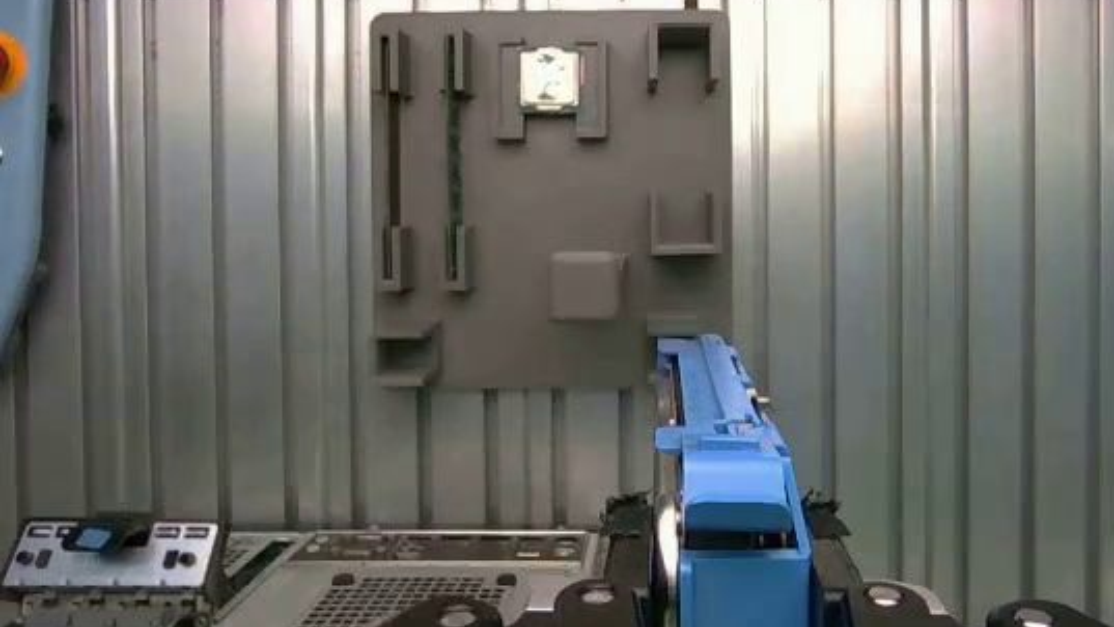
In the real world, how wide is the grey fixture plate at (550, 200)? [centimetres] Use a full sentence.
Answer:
The grey fixture plate at (550, 200) is roughly 20.4 cm across.
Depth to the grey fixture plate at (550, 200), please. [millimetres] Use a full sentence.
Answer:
The grey fixture plate at (550, 200) lies at roughly 473 mm from the camera.
